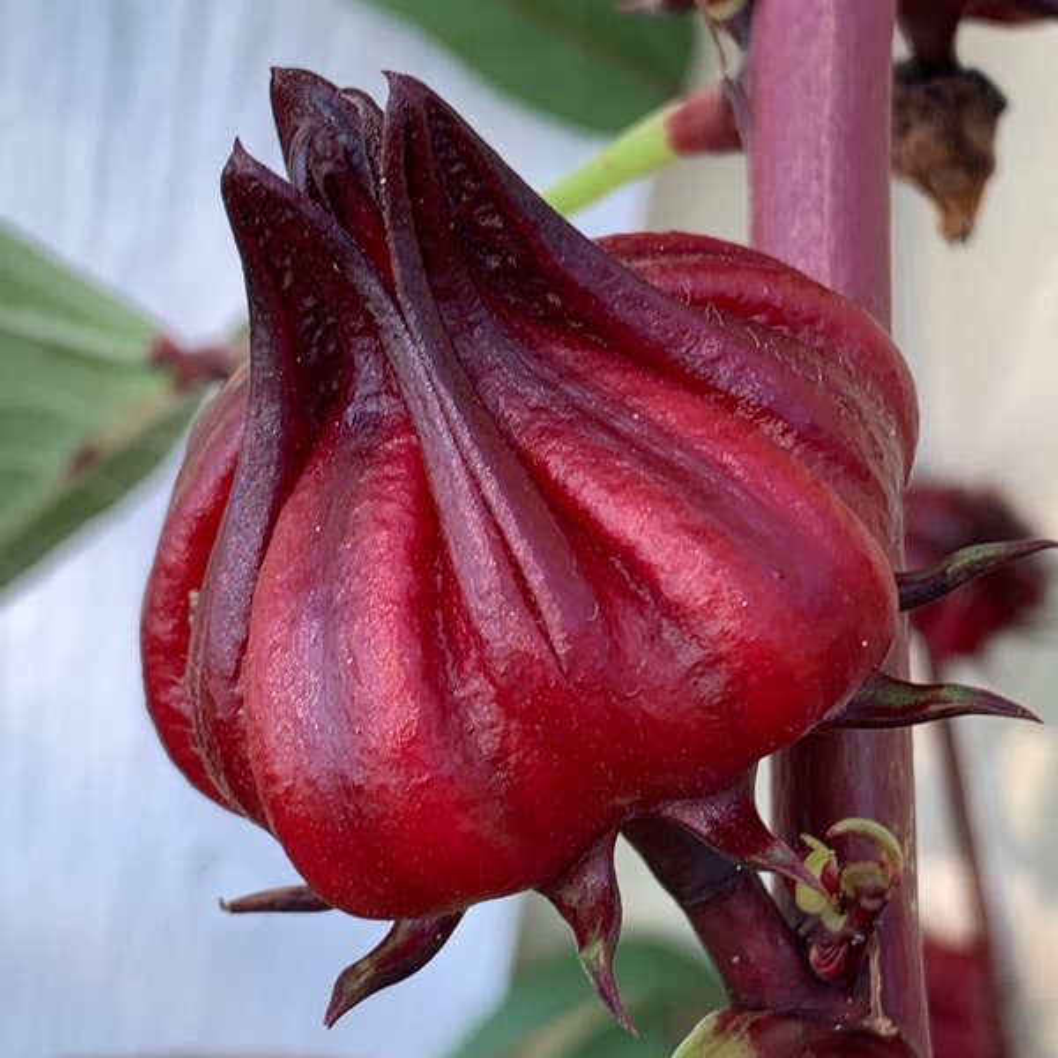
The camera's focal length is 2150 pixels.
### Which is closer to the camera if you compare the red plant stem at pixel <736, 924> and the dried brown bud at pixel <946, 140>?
red plant stem

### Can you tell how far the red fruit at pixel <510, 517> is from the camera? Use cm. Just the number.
9.4

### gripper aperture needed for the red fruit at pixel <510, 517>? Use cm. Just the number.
3.2

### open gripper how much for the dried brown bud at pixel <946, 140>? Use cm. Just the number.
0.7

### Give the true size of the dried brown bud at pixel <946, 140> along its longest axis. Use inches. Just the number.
0.4

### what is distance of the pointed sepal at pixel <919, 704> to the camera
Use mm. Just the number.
96

